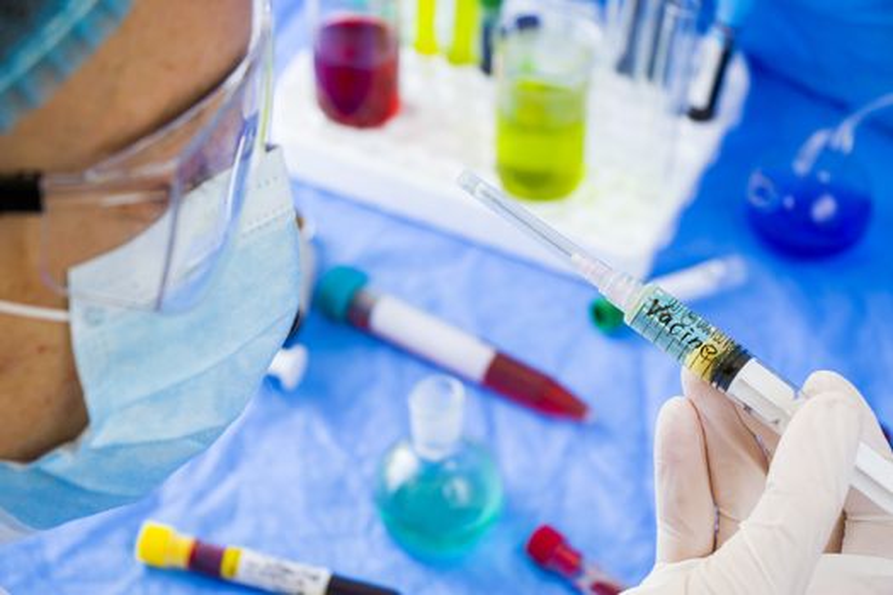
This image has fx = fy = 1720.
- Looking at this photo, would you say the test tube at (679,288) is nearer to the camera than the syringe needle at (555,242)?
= no
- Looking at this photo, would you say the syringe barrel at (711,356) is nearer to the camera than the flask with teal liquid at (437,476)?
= yes
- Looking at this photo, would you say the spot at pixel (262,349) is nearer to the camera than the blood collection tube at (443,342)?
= yes
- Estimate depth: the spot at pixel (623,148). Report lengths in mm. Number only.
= 707
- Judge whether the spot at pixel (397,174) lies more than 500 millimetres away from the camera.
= yes
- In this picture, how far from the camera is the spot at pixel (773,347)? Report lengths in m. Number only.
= 0.647
